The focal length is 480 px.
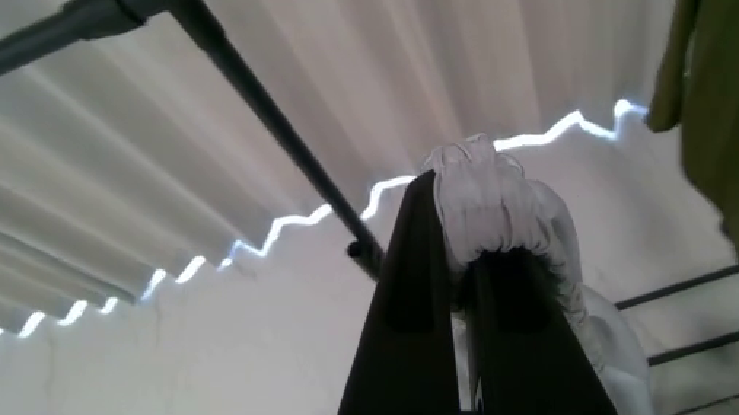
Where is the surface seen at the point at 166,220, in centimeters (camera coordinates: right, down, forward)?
(-62.7, 4.1, 152.8)

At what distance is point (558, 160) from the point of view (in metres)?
1.427

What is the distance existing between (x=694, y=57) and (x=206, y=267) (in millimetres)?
1599

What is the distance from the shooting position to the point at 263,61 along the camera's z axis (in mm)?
1148

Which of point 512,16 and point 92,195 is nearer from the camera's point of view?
point 512,16

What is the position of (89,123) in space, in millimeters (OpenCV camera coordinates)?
(-676, -206, 1193)

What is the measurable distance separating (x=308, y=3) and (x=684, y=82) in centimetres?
77.8

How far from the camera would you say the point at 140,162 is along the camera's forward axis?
1321 mm

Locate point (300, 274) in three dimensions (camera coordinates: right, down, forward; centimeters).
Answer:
(-22.0, 22.1, 158.9)

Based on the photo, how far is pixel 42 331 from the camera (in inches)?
74.66

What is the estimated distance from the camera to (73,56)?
1053 mm

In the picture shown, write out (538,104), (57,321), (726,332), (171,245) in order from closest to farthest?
(726,332), (538,104), (171,245), (57,321)

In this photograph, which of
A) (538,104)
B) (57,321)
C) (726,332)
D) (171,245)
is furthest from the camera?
(57,321)

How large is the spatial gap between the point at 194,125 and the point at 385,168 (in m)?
0.597

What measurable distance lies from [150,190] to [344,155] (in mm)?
570

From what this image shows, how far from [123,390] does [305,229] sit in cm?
78.5

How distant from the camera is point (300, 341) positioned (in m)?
1.455

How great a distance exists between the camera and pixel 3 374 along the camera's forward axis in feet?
6.101

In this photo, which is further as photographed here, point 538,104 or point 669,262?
point 538,104

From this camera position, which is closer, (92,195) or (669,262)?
(669,262)

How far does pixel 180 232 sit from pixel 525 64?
46.64 inches

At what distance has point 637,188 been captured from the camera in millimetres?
1286

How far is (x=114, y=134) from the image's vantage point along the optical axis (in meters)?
1.231
